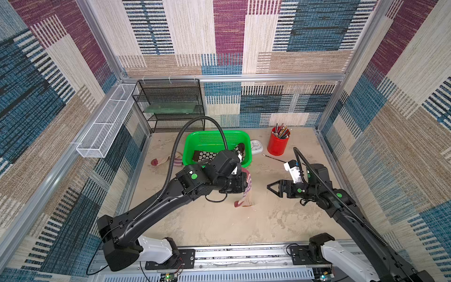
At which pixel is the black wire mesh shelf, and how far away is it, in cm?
(168, 105), 108.1 cm
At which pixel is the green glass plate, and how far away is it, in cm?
(151, 107), 102.8 cm
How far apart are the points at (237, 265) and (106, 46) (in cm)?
111.9
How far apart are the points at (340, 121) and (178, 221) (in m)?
1.047
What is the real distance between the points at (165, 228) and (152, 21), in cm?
91.4
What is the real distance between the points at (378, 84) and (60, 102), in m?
1.242
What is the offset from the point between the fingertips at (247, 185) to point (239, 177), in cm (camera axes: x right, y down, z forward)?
-3.4, -4.5, -9.0
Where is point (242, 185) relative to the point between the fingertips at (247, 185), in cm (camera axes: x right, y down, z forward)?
-2.8, -2.2, -10.2
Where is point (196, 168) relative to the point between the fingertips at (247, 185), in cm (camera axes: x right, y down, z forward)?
-15.7, -8.9, -19.7
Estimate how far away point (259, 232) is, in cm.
81.7
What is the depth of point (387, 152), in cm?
74.4
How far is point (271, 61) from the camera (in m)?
0.909
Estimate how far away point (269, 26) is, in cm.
77.9
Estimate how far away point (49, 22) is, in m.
0.575
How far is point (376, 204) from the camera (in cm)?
80.6
